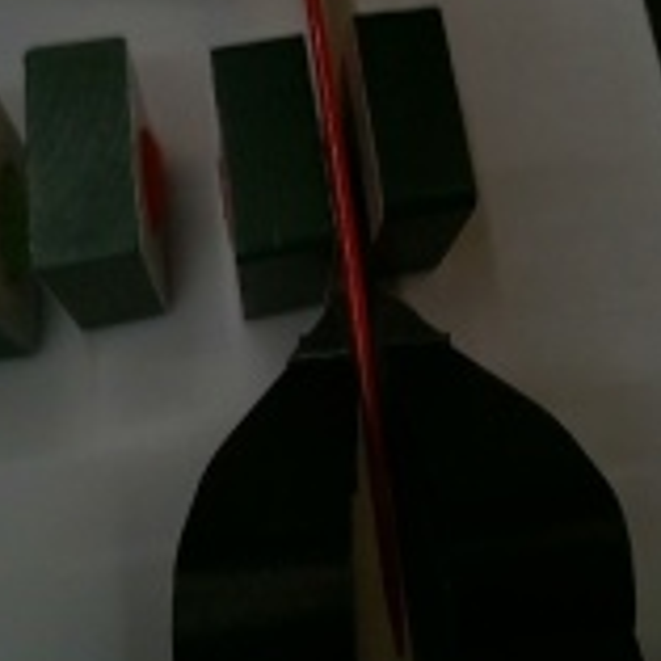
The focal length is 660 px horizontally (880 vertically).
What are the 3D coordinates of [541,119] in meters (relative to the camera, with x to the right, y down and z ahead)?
(0.057, -0.043, 0.174)

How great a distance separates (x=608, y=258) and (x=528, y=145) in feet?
0.10

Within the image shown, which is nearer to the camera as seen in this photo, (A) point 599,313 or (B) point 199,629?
(B) point 199,629

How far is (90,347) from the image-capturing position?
153 millimetres

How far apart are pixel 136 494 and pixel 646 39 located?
0.16 meters

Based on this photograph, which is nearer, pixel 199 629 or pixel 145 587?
pixel 199 629

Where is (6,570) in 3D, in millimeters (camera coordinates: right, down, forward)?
(-69, 38, 146)

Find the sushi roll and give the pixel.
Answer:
(279,162)

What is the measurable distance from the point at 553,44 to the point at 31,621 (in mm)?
168

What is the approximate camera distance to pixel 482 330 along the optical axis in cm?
16.3

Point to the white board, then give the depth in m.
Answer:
(65, 515), 0.149 m

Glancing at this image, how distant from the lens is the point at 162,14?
16.7 centimetres

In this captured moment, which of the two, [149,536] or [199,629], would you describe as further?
[149,536]

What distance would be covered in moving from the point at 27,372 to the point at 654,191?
16.2 cm

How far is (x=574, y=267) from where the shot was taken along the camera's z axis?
168mm

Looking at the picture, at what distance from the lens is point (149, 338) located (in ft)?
0.51

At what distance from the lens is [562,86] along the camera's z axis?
17.6cm

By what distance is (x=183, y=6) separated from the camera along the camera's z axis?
0.17 metres

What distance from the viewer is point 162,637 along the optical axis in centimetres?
14.7
